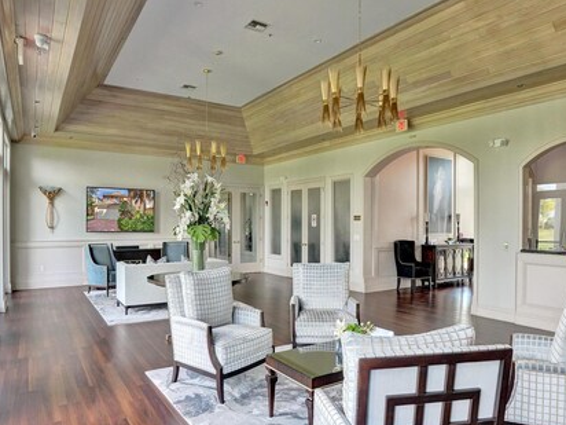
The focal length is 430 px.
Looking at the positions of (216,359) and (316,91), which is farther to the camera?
(316,91)

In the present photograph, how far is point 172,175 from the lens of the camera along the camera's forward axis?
35.5ft

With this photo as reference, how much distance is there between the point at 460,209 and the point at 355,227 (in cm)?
333

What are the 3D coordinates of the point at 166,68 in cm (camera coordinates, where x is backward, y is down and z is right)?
(-685, -225, -181)

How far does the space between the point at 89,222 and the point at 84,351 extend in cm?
568

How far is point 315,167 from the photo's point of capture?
1029cm

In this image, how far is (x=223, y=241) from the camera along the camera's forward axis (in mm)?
11822

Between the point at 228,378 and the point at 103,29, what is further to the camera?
the point at 103,29

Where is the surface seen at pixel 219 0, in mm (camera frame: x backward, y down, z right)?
(-4713, -2273, -680)

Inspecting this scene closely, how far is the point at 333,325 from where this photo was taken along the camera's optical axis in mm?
4324

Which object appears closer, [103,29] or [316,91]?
[103,29]

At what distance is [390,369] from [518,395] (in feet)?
4.71

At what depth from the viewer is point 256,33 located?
218 inches

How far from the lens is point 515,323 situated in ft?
19.5

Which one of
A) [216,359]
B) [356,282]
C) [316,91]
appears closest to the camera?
[216,359]

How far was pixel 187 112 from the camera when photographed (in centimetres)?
911

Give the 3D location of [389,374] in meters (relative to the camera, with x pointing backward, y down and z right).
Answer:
(-1.60, 0.62, 0.41)

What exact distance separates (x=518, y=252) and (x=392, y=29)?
3.55 m

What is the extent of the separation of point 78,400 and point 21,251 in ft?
22.7

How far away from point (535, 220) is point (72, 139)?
9.77 m

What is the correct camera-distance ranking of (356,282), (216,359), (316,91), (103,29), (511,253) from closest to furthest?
(216,359)
(103,29)
(511,253)
(316,91)
(356,282)

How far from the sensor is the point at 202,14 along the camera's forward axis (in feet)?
16.6

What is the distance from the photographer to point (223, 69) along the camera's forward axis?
693 centimetres
